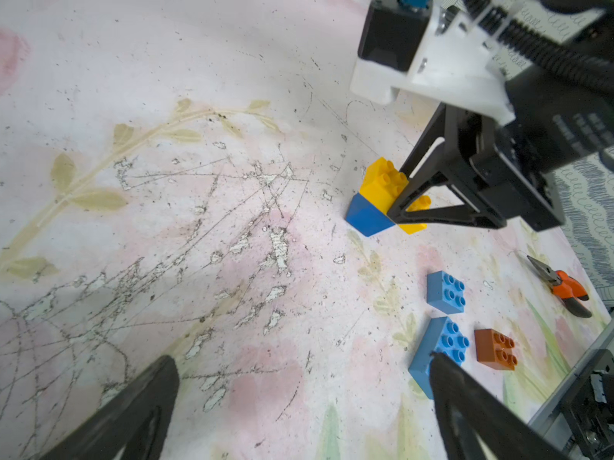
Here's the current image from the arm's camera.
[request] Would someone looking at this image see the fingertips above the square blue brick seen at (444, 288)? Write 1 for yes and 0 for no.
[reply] 0
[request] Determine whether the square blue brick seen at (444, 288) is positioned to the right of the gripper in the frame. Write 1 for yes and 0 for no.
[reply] 1
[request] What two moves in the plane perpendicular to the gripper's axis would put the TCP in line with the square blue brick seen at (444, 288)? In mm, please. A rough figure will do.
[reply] right 148 / down 90
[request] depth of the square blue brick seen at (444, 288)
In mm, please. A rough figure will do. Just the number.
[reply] 269
